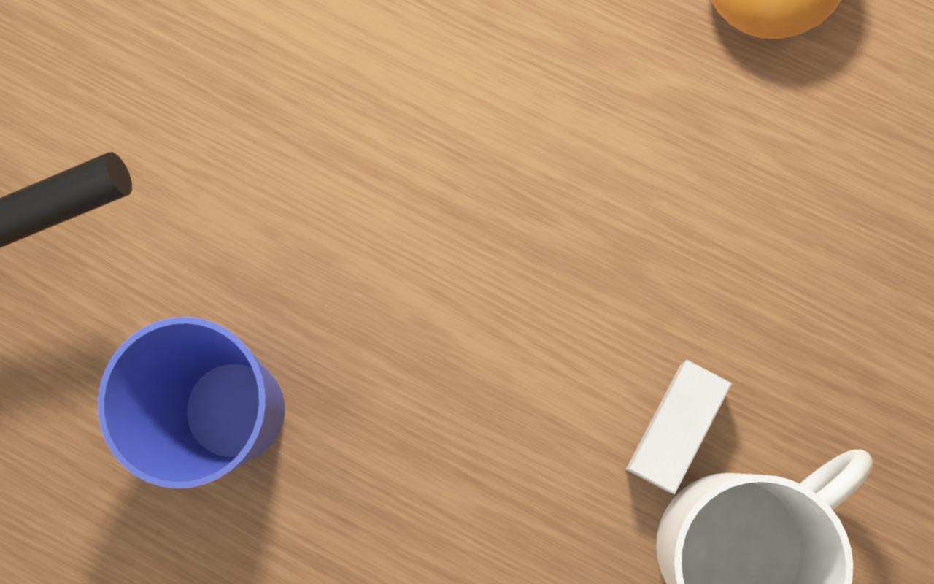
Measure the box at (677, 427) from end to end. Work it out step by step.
Physical size: about 6.3 cm
Endpoints: (650, 481), (707, 371)
Apparent size = sqrt((707 - 650)^2 + (481 - 371)^2) = 124 px
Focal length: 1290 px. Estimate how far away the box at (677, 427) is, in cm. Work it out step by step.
Depth = focal length * physical size / apparent size = 1290 * 6.3 / 124 = 65.5 cm
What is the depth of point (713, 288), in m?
0.693
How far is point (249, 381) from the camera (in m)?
0.701
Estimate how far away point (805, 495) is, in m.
0.569
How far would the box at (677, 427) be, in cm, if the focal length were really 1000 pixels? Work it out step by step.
Depth = focal length * physical size / apparent size = 1000 * 6.3 / 124 = 50.8 cm
